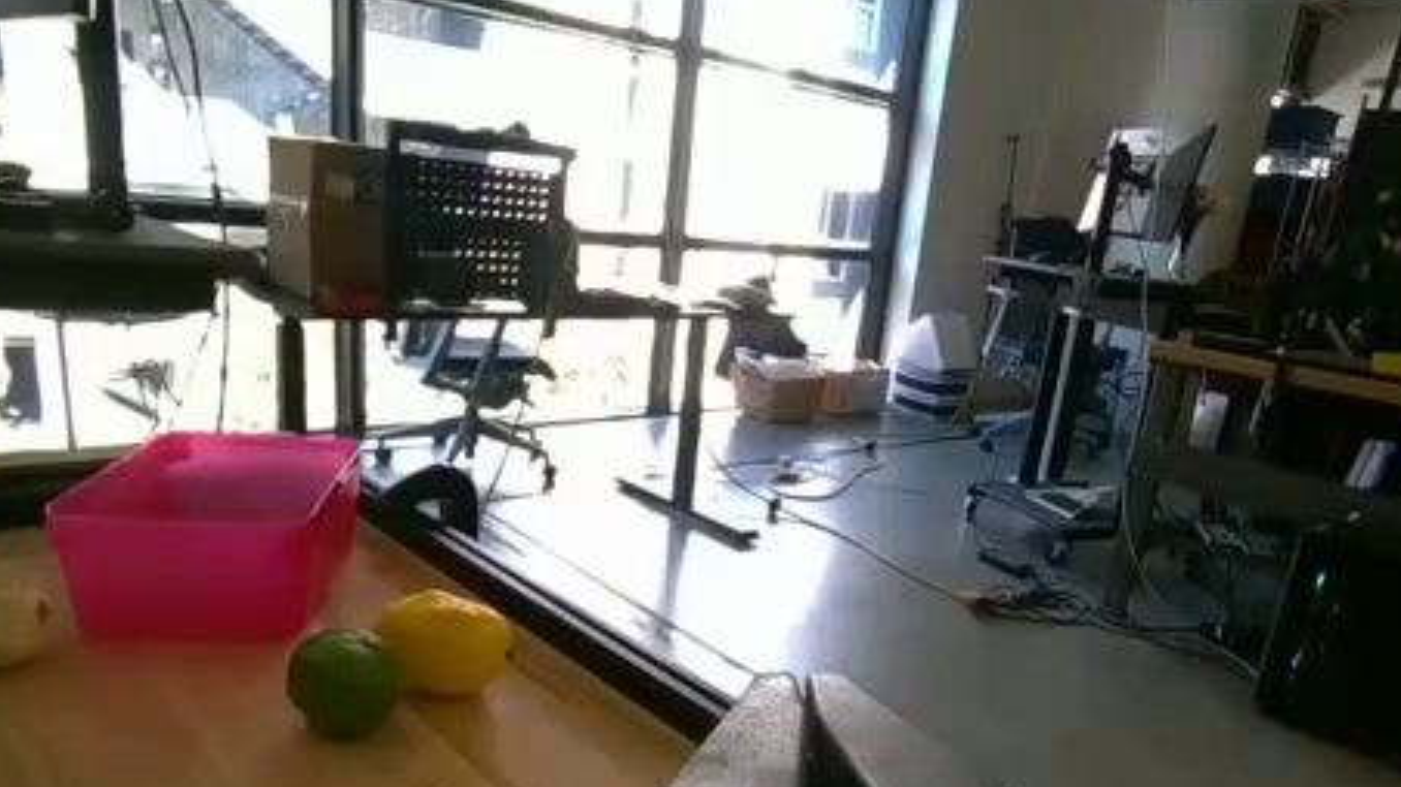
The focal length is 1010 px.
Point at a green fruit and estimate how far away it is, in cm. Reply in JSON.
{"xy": [348, 683], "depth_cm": 43.4}
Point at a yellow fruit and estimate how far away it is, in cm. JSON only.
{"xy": [444, 633], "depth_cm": 47.1}
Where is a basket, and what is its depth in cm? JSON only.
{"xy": [203, 531], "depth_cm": 49.4}
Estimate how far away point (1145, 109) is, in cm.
493.4
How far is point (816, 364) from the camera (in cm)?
537.6
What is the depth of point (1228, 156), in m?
4.309
